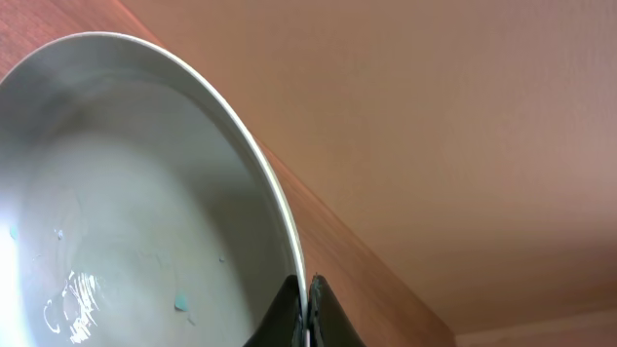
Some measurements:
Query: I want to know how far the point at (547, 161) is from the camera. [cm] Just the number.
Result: 50.7
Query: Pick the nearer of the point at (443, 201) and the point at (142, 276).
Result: point at (142, 276)
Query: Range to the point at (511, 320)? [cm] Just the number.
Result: 79.3
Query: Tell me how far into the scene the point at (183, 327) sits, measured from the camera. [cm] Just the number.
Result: 11.7
